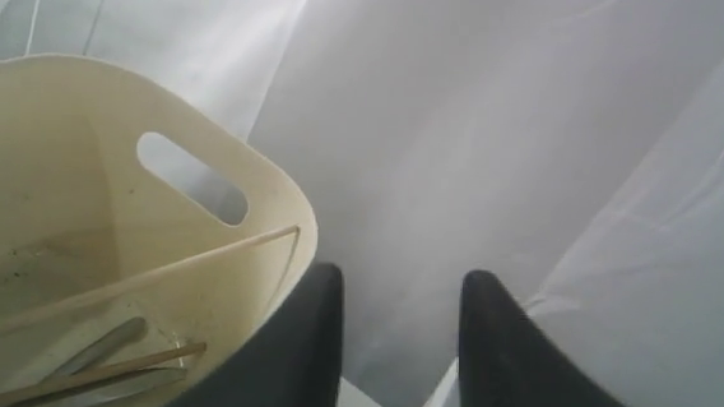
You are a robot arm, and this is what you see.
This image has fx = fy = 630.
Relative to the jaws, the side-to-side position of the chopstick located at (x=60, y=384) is 0.178 metres to the left.
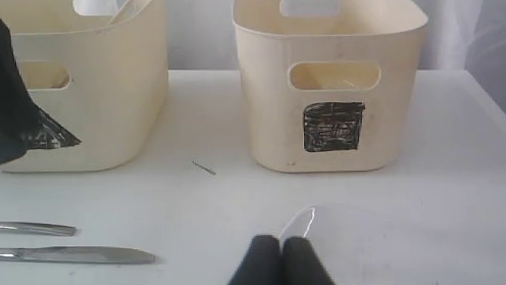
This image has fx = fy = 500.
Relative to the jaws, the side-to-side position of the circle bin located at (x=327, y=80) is 0.056 metres to the right.
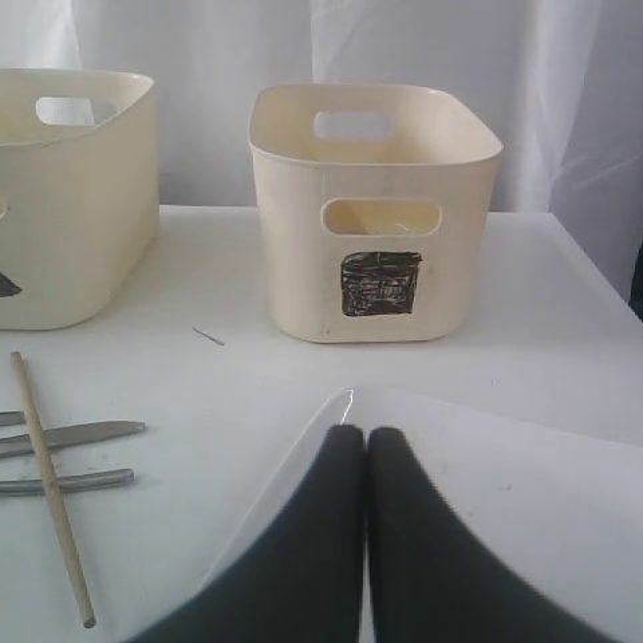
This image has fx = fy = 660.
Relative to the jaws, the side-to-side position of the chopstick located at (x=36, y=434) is 0.177 metres to the left.
